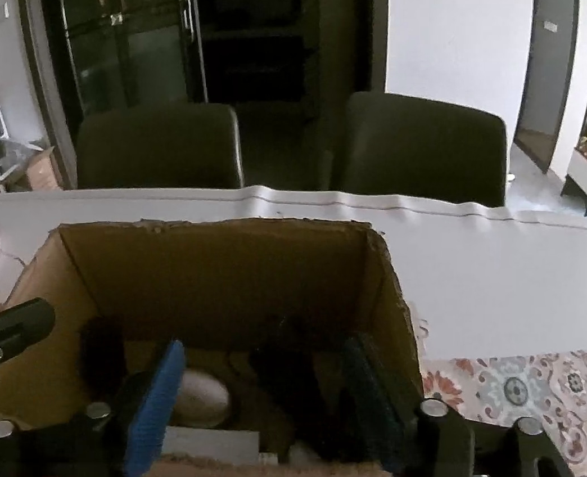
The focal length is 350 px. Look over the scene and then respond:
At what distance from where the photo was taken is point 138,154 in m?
0.590

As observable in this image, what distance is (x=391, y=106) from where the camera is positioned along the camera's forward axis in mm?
648

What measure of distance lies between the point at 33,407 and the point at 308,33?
149.5cm

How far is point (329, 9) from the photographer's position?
1197mm

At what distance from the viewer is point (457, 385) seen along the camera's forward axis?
0.907 ft

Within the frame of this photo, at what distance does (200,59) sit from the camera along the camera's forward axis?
1237mm

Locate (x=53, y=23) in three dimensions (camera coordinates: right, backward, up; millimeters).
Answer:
(-1076, -1085, 1024)

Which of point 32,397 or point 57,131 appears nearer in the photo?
point 32,397

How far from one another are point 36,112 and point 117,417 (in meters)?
1.824

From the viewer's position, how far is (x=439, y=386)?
0.911 feet

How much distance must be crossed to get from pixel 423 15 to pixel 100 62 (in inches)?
53.32

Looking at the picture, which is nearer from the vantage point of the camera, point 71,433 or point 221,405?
point 71,433

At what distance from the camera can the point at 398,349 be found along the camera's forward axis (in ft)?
0.527

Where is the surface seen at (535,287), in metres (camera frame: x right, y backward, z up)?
(0.319, -0.370, -0.060)

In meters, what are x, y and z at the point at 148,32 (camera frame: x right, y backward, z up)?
(-0.581, -1.170, 0.871)

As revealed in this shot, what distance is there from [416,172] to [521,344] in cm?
43.4

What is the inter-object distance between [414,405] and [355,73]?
1.514 metres

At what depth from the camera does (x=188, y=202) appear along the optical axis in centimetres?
52.1

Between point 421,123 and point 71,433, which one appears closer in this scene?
point 71,433

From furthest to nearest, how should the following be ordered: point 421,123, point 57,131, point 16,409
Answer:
point 57,131
point 421,123
point 16,409

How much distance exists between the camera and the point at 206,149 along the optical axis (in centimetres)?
57.7

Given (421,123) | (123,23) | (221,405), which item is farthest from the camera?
(123,23)

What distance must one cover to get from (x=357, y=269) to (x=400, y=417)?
16.9 cm
